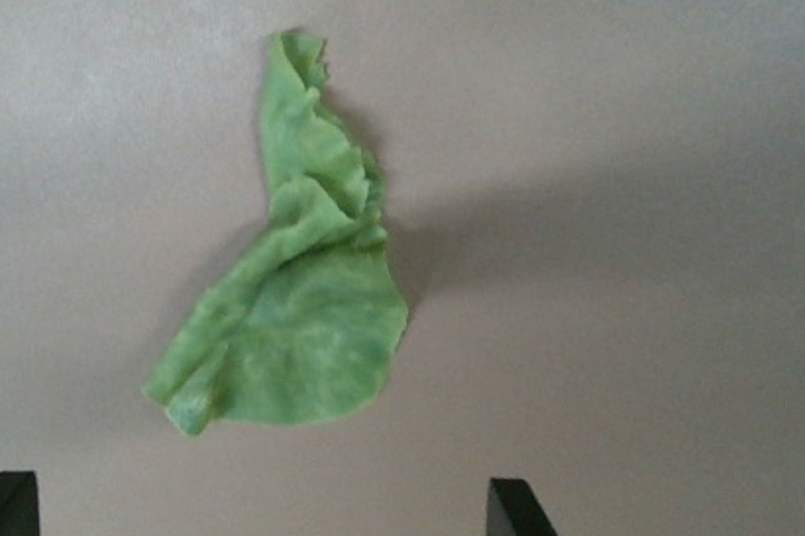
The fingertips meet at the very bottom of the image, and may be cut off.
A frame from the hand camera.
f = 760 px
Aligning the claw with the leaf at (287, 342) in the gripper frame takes 1 mm to the right and 9 mm up.
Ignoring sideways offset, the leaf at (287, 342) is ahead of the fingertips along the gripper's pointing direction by 122 mm.
